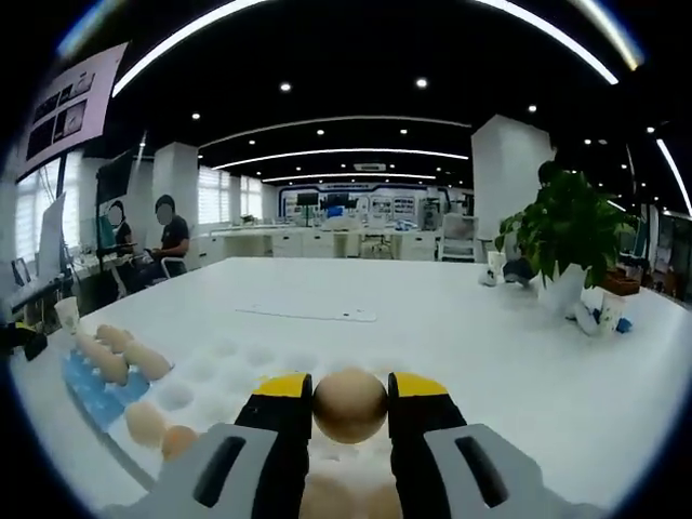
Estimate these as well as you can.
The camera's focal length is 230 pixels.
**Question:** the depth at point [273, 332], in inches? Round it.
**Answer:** About 15 in

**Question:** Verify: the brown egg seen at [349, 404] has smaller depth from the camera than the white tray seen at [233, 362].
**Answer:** Yes

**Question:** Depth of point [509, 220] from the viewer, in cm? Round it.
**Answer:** About 54 cm

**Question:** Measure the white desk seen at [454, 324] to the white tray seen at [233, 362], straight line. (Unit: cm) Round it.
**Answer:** About 37 cm

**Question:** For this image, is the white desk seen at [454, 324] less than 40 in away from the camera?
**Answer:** Yes

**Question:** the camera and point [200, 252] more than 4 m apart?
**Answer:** No

